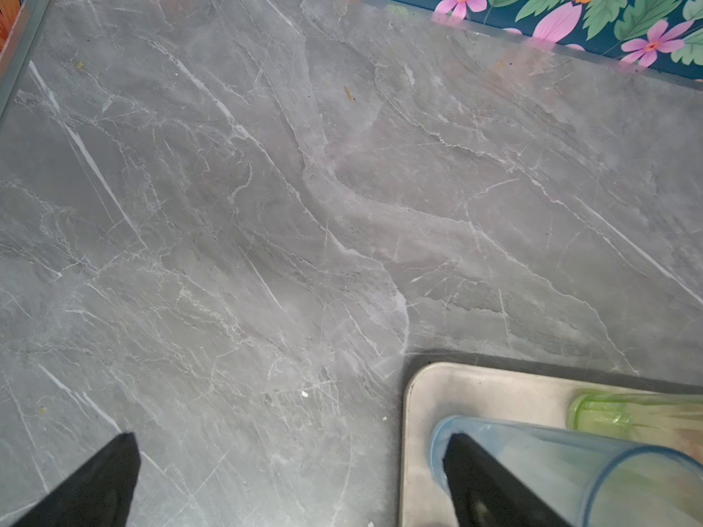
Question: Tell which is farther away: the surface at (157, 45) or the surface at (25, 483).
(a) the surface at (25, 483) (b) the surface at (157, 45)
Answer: (b)

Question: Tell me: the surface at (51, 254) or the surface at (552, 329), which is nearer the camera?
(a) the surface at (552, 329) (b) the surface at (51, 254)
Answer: (b)

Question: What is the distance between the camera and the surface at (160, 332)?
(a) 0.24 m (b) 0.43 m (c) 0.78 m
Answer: (a)

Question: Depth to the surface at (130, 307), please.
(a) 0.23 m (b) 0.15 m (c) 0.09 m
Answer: (a)

